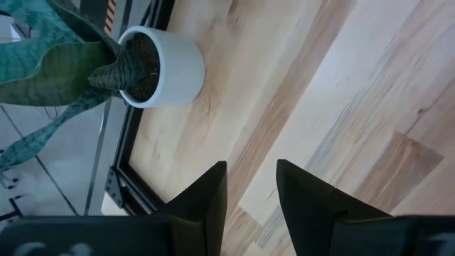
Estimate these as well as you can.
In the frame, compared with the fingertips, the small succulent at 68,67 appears higher.
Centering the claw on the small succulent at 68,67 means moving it 13.9cm to the left and 4.1cm up.
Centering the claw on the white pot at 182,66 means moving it 6.9cm to the left and 3.3cm up.
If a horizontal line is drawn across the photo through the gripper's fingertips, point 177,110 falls above it.
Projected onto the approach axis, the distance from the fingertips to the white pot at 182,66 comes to 19.3cm.
